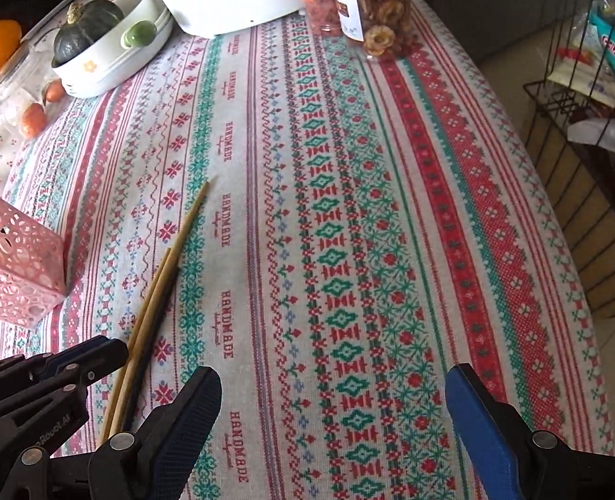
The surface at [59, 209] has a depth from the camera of 11.6 inches.
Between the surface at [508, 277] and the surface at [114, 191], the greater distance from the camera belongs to the surface at [114, 191].
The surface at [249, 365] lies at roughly 7.3 inches from the camera.
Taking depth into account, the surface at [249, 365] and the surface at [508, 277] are 6.0 inches apart.
